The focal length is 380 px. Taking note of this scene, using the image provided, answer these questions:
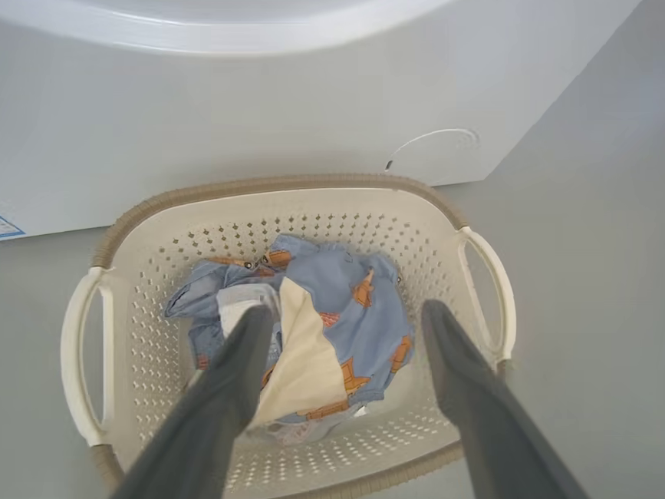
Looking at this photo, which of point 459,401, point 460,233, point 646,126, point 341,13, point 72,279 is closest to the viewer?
point 459,401

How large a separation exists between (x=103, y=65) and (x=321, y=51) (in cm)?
12.5

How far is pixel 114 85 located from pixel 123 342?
168mm

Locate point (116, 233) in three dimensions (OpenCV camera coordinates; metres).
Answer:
(-0.148, -0.011, 0.270)

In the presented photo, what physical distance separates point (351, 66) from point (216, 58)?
8.6 centimetres

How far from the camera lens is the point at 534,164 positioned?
52.8cm

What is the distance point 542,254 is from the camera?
0.47 metres

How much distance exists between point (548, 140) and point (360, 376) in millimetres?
472

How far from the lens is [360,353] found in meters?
0.31

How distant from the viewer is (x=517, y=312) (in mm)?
437

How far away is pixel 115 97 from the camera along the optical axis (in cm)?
23.8

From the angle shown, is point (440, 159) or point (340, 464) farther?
point (440, 159)

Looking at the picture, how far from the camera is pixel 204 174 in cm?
33.4

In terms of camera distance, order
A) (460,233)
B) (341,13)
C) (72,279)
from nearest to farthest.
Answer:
1. (341,13)
2. (460,233)
3. (72,279)

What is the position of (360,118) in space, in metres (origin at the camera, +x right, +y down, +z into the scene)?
(0.023, -0.106, 0.308)

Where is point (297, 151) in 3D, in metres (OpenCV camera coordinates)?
(-0.029, -0.084, 0.332)

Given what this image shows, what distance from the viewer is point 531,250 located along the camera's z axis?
472 mm

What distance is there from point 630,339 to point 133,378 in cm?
53.6

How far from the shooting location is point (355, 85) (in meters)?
0.27

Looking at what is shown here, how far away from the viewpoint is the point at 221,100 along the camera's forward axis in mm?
259

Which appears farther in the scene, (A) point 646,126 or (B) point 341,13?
(A) point 646,126

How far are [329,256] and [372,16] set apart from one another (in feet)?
0.64

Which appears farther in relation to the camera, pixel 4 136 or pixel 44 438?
pixel 44 438
